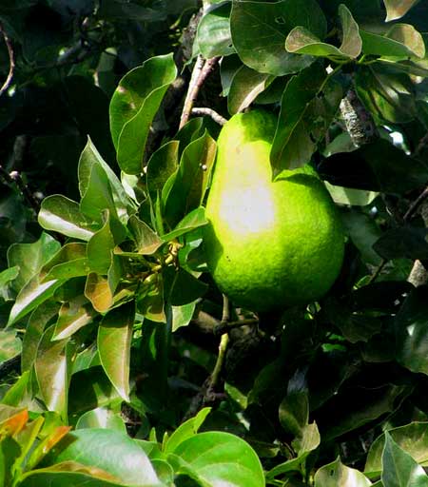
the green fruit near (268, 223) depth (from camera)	95.1cm
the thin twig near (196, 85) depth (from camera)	108.8cm
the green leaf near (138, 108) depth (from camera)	101.5cm
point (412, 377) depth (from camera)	107.6cm
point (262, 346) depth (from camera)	113.9cm
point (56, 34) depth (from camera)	132.7cm
